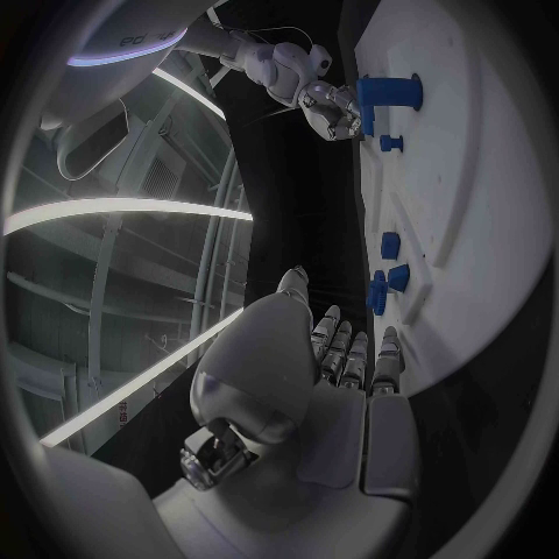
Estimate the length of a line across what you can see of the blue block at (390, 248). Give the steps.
Actual size ≈ 1.9 cm
Edges: (390, 232), (390, 259)
Size in pixels = 259 − 232 = 27 px
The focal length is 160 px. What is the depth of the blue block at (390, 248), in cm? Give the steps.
Distance = focal length × actual size / size in pixels = 160 × 1.9 / 27 = 11.3 cm
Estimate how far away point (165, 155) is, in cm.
185.9
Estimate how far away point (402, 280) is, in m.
0.096
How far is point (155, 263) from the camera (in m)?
1.763
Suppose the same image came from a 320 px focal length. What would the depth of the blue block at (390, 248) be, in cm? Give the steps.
Distance = focal length × actual size / size in pixels = 320 × 1.9 / 27 = 22.5 cm
